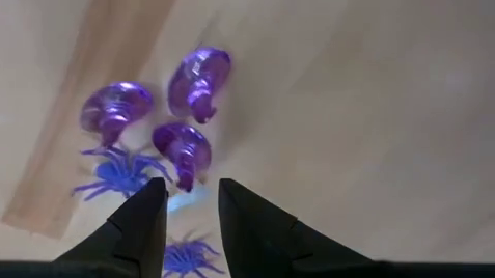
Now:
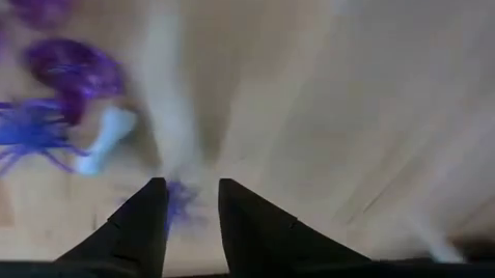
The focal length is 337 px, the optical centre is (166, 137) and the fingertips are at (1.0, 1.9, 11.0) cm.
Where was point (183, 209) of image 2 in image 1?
[198, 268]
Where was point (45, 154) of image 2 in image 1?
[125, 194]
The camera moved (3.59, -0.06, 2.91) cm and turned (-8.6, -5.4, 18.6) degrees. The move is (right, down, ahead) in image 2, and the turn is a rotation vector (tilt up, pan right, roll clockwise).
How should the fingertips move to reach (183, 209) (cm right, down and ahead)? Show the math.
Same point in image 1: (198, 268)
Lens distortion: small
Corrected for the turn = (198, 268) rotated by (8.6, 5.4, -18.6) degrees = (259, 194)
Shift in x = 259 − 183 = 76 px
Pixels from centre = 259 − 166 = 93 px
Depth = (focal length × move right − pixels from centre × move ahead) / shift = (337 × 3.59 − 93 × 2.91) / 76 = (1209.83 − 270.63) / 76 = 939.2 / 76 = 12.4 cm
Right of the camera = (x − centre x) × depth / focal length = (183 − 166) × 12.4 / 337 = 0.6 cm
Down from the camera = (y − centre y) × depth / focal length = (209 − 137) × 12.4 / 337 = 2.6 cm
Offset = (right, down, depth) − fingertips = (0.6, 2.6, 12.4) − (1.0, 1.9, 11.0) = (-0.4, 0.7, 1.4) cm
Would the fingertips close on that exact spot? maybe
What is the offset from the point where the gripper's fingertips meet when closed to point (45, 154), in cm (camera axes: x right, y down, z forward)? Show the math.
Same point in image 1: (125, 194)
Lens distortion: small
Corrected for the turn = (125, 194) rotated by (8.6, 5.4, -18.6) degrees = (169, 148)
Shift in x = 169 − 45 = 124 px
Pixels from centre = 169 − 166 = 3 px
Depth = (focal length × move right − pixels from centre × move ahead) / shift = (337 × 3.59 − 3 × 2.91) / 124 = (1209.83 − 8.73) / 124 = 1201.1 / 124 = 9.7 cm
Right of the camera = (x − centre x) × depth / focal length = (45 − 166) × 9.7 / 337 = -3.5 cm
Down from the camera = (y − centre y) × depth / focal length = (154 − 137) × 9.7 / 337 = 0.5 cm
Offset = (right, down, depth) − fingertips = (-3.5, 0.5, 9.7) − (1.0, 1.9, 11.0) = (-4.5, -1.4, -1.3) cm
Would the fingertips close on that exact spot? no
